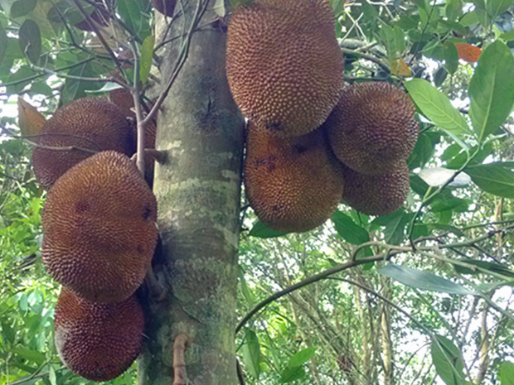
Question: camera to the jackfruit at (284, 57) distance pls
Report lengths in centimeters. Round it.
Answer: Approximately 179 centimeters.

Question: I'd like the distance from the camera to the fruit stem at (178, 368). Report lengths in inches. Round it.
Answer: Approximately 61 inches.

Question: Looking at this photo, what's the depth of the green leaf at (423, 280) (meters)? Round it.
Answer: Approximately 1.50 meters.

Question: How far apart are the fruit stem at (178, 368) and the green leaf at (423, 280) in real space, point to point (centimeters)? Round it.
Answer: Approximately 42 centimeters.

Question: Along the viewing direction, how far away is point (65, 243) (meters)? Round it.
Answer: Approximately 1.66 meters.

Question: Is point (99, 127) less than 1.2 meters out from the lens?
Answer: No.

